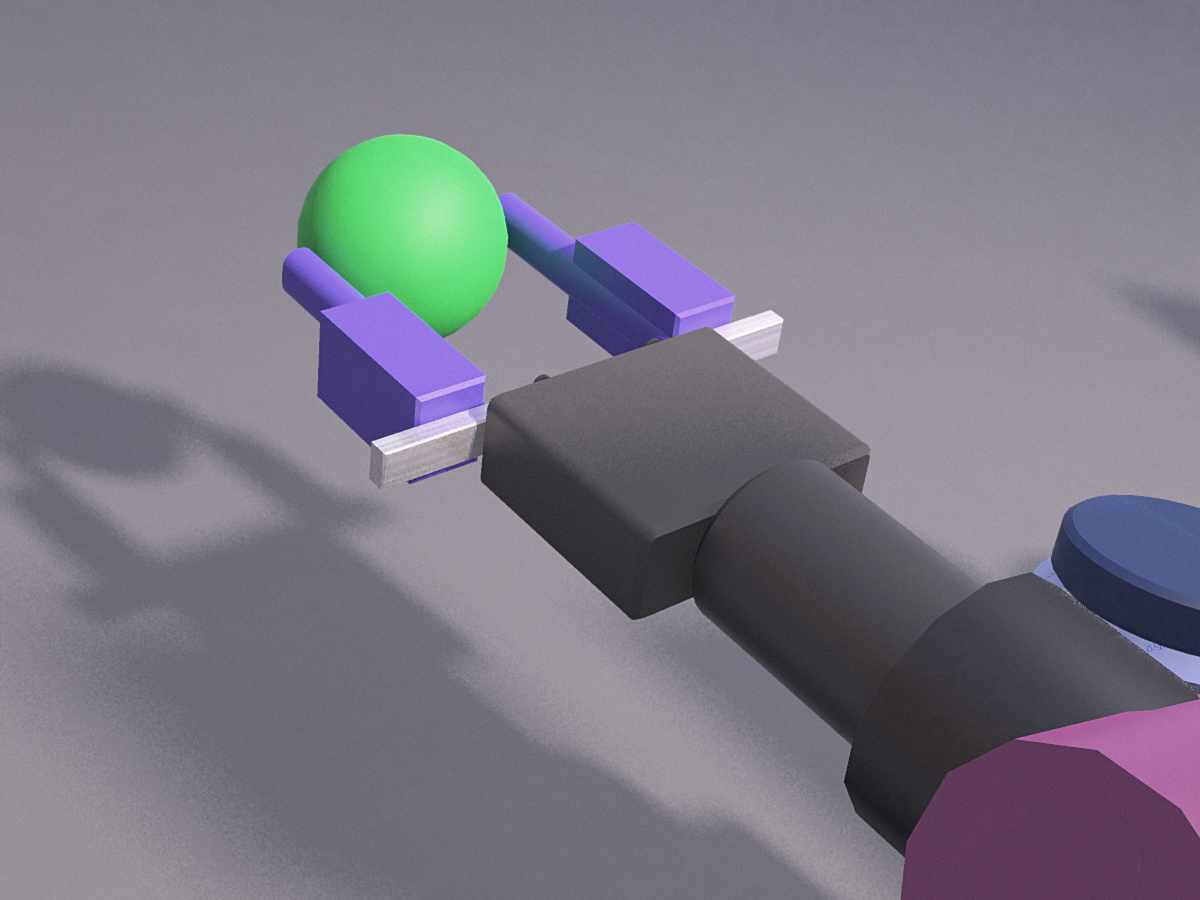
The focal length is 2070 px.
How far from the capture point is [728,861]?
0.540 meters

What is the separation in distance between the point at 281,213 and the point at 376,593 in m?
0.380

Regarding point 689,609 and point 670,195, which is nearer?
point 689,609

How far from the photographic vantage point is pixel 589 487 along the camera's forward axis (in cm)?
45.7

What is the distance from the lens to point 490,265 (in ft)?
1.794

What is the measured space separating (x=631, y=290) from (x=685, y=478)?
0.280ft

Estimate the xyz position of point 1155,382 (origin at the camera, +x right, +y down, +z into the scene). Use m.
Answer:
(0.272, -0.033, 1.012)

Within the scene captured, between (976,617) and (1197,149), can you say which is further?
(1197,149)

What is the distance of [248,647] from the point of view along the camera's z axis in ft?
1.944

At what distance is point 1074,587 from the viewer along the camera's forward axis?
20.74 inches

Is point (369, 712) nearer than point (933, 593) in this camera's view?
No

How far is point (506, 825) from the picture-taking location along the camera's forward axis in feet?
1.754

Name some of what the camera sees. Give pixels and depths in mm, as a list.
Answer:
- ball [409,227]: 531 mm

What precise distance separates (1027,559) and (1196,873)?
43.8 centimetres

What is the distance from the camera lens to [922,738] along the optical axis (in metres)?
0.399

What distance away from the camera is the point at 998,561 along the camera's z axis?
2.506 ft

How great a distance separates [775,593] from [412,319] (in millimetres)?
123

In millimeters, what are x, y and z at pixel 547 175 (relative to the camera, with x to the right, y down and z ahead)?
(-29, -151, 1138)
